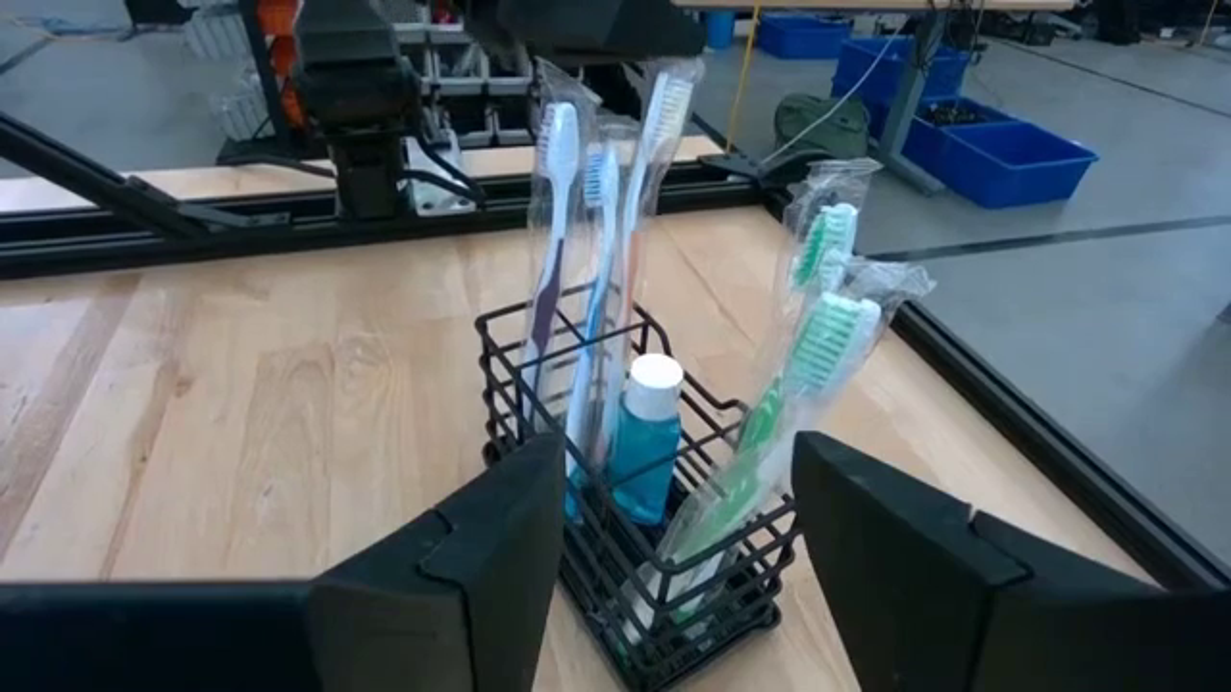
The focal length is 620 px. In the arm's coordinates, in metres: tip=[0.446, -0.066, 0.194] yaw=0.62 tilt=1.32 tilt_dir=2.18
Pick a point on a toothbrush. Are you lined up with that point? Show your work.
Toothbrush: at (558, 156)
Spot straight below the gripper: below the image
Offset right in the image ≈ -0.034 m
Offset up in the image ≈ 0.171 m
Image right, in the arm's axes = (cos(yaw), sin(yaw)) = (cos(0.62), sin(0.62)) = (0.814, 0.581)
Image up, in the arm's axes = (-sin(yaw), cos(yaw)) = (-0.581, 0.814)
Move = offset right · image right + offset up · image up = -0.034 · (0.814, 0.581) + 0.171 · (-0.581, 0.814) = (-0.127, 0.119) m
Target = tip + move = (0.446, -0.066) + (-0.127, 0.119) = (0.319, 0.053) m
Distance to move = √((-0.127)² + 0.119²) = 0.174 m
Lined up (within 0.02 m)? 0.174 ≥ 0.02, so no
